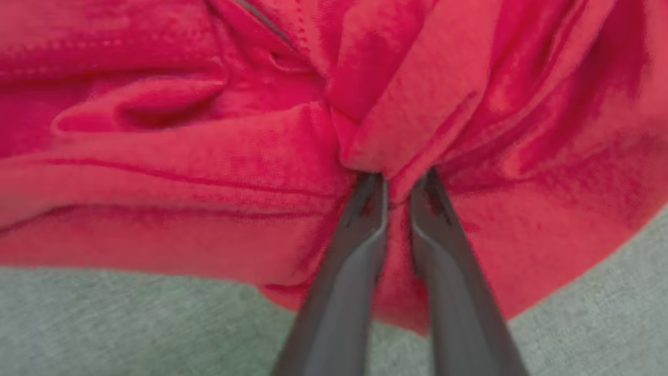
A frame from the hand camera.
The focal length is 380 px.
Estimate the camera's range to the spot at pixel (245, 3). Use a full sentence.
The range from the camera to the spot at pixel (245, 3) is 103 mm.
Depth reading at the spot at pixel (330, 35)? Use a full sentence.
The estimated depth of the spot at pixel (330, 35) from the camera is 101 mm.
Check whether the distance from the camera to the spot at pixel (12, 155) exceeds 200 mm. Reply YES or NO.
NO
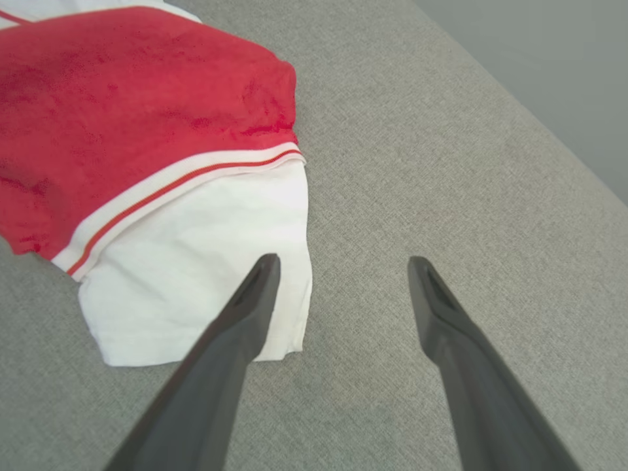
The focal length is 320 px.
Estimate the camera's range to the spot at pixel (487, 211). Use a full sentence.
The range from the camera to the spot at pixel (487, 211) is 239 mm.
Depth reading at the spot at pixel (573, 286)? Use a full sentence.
The estimated depth of the spot at pixel (573, 286) from the camera is 235 mm.
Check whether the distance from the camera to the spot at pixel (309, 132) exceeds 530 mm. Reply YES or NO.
NO
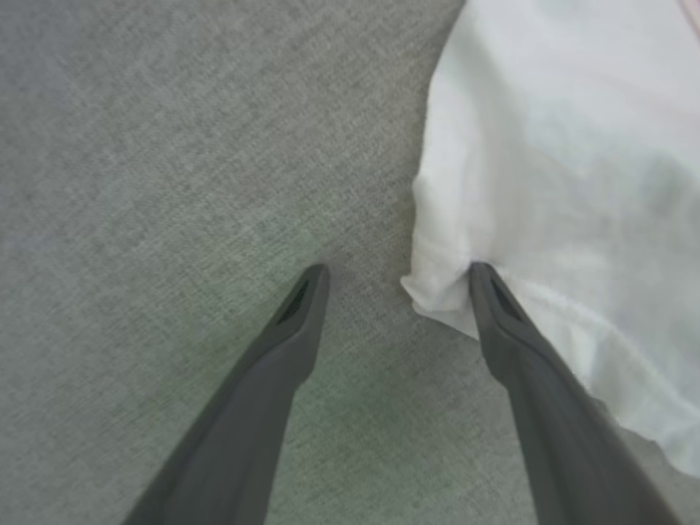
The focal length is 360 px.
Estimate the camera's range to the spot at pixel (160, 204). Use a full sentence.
The range from the camera to the spot at pixel (160, 204) is 91 mm.
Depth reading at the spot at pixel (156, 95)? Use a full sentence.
The estimated depth of the spot at pixel (156, 95) from the camera is 86 mm.
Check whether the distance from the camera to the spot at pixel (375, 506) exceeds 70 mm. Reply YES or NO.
YES
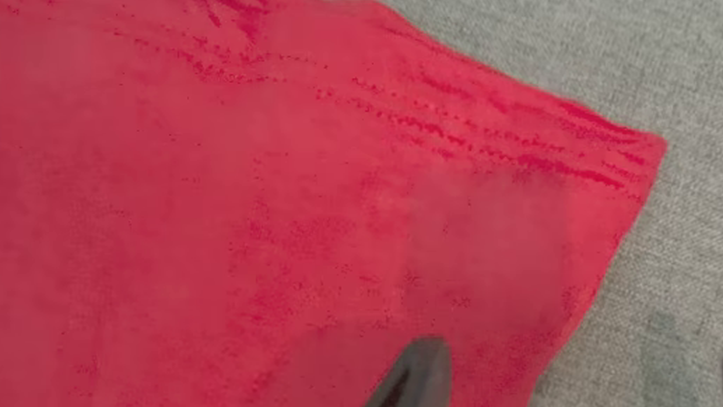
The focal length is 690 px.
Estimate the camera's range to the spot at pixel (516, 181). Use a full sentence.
The range from the camera to the spot at pixel (516, 181) is 156 mm.
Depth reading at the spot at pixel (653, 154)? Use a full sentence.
The estimated depth of the spot at pixel (653, 154) from the camera is 154 mm.
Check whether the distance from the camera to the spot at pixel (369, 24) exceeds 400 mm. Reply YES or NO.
NO
